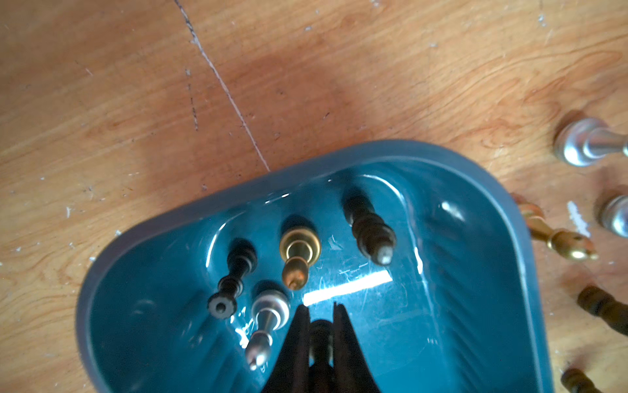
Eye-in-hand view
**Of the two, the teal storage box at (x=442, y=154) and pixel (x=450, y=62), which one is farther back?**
pixel (x=450, y=62)

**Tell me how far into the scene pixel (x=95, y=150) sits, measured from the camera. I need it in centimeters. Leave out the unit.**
13.2

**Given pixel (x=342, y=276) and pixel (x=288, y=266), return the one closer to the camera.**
pixel (x=288, y=266)

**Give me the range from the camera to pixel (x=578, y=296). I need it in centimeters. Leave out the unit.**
14.7

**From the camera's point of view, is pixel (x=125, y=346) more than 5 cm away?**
Yes

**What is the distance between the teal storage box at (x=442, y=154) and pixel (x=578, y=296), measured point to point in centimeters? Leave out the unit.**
17.8

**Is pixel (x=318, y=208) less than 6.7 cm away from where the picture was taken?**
No

